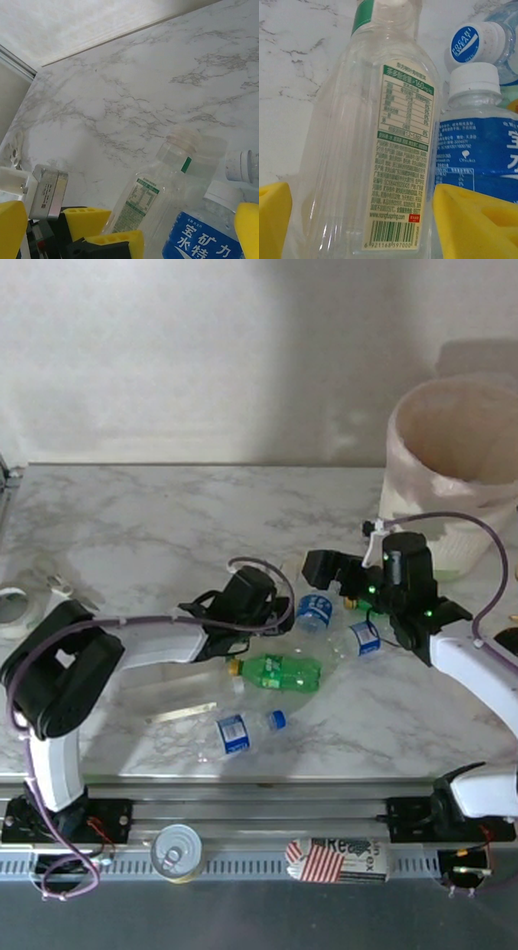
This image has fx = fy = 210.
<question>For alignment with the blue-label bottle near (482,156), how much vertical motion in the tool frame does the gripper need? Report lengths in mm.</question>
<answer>10 up</answer>
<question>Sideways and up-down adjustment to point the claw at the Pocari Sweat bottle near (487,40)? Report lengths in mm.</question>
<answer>82 right, 56 up</answer>
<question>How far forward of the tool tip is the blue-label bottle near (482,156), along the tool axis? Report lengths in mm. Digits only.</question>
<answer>16</answer>
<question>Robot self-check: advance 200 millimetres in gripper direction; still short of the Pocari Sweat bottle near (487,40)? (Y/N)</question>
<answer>N</answer>
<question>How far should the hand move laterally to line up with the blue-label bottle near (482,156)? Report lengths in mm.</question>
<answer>59 right</answer>
